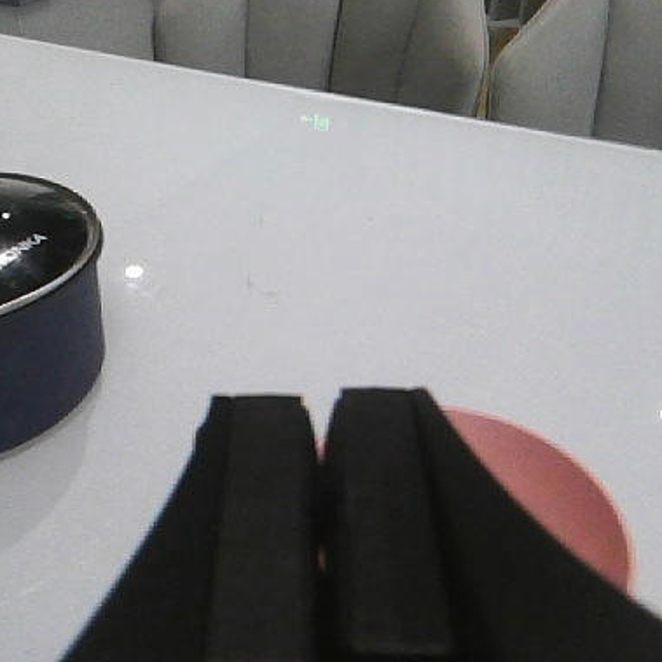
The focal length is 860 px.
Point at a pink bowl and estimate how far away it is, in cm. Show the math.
Pixel: (547, 482)
Endpoints: (479, 412), (632, 565)
Apparent span = √((632 - 479)² + (565 - 412)²) = 216 px
Real span ≈ 8.7 cm
Depth = focal length · real span / apparent span = 860 · 8.7 / 216 = 34.6 cm
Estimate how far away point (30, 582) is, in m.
0.375
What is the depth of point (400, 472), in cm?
9.9
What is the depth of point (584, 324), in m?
0.562
